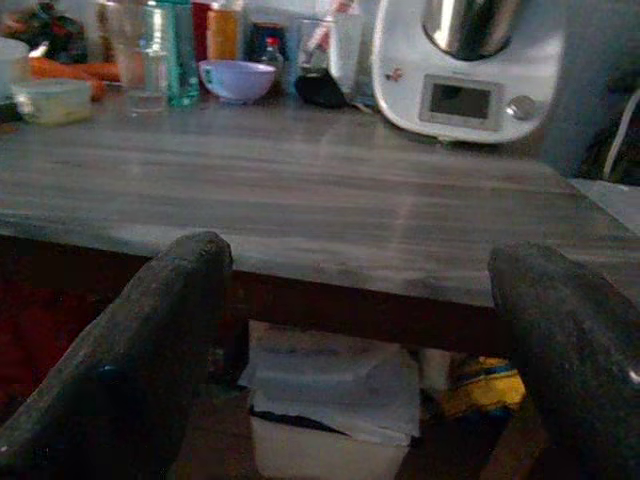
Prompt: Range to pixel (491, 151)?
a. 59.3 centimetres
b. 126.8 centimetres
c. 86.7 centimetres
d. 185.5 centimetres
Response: a.

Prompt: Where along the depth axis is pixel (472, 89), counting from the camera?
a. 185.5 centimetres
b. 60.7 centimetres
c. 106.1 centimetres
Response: b.

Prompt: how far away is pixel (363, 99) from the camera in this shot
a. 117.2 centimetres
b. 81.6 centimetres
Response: b.

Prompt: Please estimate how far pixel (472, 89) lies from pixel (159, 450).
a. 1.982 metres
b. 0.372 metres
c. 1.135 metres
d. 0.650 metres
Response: d.

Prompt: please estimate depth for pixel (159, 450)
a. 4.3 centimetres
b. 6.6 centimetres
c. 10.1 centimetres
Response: b.

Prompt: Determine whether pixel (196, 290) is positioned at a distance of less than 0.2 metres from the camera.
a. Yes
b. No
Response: a.

